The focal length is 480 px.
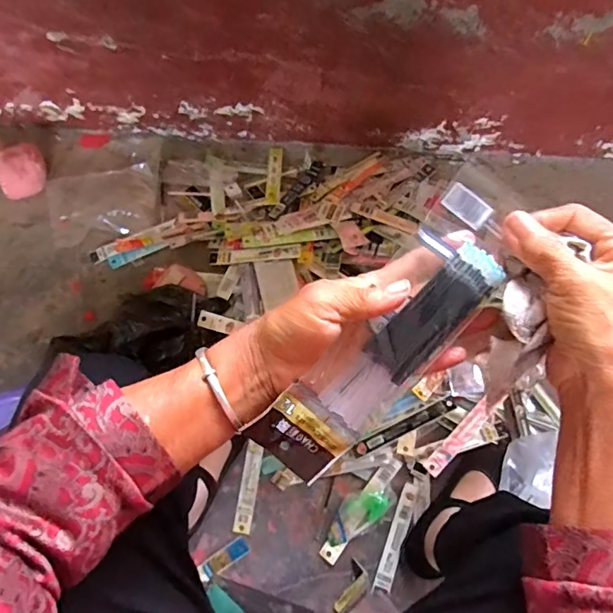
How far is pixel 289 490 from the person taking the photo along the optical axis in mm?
735

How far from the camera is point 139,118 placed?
0.934 meters

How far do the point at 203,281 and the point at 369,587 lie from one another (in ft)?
1.793

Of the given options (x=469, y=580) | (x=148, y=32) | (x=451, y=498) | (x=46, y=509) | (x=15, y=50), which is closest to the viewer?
(x=46, y=509)

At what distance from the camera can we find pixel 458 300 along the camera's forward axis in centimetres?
28.7

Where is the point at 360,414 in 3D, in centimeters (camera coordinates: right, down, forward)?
(3.5, 6.9, 30.5)

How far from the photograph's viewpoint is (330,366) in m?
0.297

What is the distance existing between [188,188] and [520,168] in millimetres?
659

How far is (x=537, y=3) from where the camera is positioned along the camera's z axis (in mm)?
657

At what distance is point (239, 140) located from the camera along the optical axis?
960mm

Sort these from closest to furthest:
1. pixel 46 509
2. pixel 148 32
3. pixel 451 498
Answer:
pixel 46 509
pixel 451 498
pixel 148 32

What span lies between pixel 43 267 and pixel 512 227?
835 millimetres

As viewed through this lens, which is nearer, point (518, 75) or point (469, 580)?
point (469, 580)

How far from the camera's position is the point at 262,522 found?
2.361ft

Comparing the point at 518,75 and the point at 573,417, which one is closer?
the point at 573,417

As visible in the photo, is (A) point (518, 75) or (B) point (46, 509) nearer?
(B) point (46, 509)

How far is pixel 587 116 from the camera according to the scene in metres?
0.837

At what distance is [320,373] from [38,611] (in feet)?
0.649

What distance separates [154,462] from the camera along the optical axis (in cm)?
28.3

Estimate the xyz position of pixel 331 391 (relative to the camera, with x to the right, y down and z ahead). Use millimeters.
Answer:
(16, 54, 301)

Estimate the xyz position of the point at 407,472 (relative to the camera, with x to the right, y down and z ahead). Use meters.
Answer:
(0.156, 0.257, 0.742)

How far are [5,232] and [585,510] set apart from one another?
987mm

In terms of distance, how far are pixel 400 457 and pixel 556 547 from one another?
0.486m
